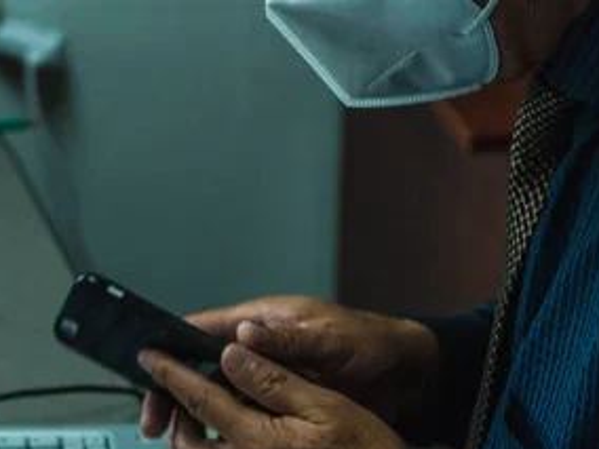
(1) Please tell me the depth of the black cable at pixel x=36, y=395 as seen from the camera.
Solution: approx. 1.4m
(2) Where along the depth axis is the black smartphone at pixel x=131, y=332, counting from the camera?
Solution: approx. 1.3m
